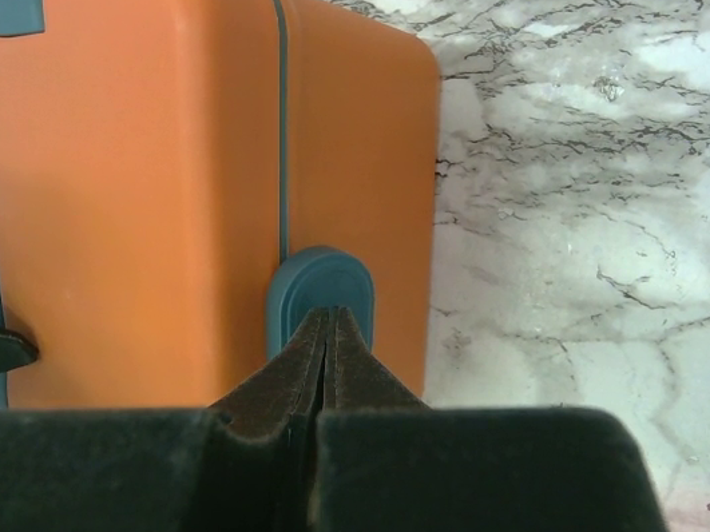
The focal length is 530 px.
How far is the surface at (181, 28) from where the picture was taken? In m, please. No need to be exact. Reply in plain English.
About 0.12 m.
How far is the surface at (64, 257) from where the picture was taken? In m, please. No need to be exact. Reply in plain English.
About 0.18 m.
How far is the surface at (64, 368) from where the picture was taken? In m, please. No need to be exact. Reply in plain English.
About 0.20 m.
